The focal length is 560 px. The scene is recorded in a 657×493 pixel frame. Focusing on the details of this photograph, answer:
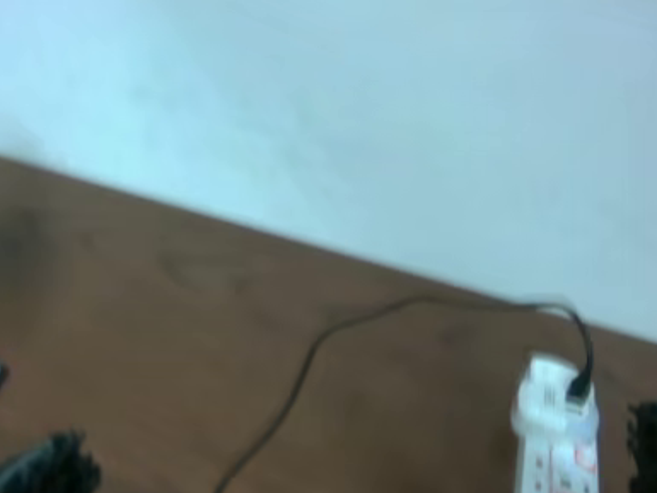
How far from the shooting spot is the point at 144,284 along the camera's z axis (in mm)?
617

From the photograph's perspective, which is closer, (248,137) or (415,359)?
(415,359)

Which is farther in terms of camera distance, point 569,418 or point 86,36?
point 86,36

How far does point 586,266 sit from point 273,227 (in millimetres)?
372

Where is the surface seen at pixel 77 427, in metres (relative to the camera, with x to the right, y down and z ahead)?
(-0.213, 0.154, 0.468)

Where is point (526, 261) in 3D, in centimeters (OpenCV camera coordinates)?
(22.7, 1.8, 63.0)

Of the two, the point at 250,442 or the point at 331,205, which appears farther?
the point at 331,205

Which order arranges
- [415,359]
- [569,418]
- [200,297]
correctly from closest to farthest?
[569,418], [415,359], [200,297]

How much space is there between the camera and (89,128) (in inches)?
28.16

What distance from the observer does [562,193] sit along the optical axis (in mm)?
573

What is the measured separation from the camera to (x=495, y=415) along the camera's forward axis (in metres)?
0.520

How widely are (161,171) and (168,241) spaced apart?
0.315 feet

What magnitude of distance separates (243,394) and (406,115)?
32.4 cm

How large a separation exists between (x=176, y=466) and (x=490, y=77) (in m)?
0.452

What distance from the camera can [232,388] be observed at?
0.517m

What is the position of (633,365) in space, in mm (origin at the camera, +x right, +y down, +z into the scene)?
(332, 130, 589)

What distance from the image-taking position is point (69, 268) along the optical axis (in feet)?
2.052

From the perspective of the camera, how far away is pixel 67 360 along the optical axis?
20.58 inches

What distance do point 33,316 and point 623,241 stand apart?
2.023ft

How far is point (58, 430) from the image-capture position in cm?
46.3

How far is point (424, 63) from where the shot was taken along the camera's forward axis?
1.795 feet

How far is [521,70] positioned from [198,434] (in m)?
0.444

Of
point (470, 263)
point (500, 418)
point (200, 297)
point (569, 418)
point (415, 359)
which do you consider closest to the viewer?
point (569, 418)
